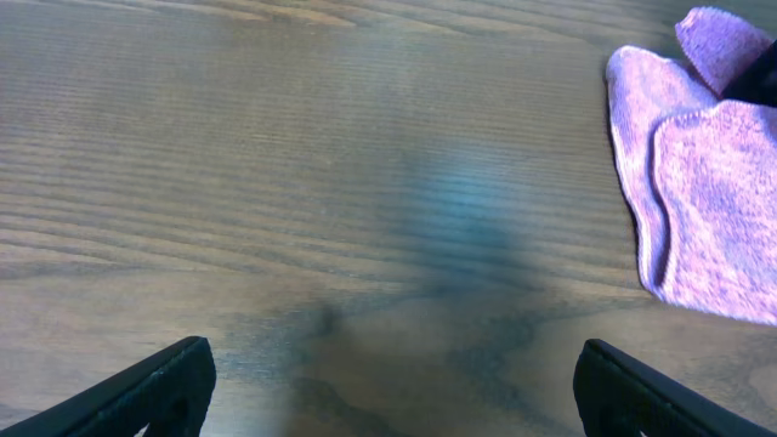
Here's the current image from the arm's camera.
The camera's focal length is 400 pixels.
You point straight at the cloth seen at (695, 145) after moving 18 centimeters right and 1 centimeter up.
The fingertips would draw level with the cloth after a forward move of 15 centimeters.
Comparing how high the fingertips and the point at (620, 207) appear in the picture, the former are lower.
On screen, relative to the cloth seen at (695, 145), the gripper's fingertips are lower.
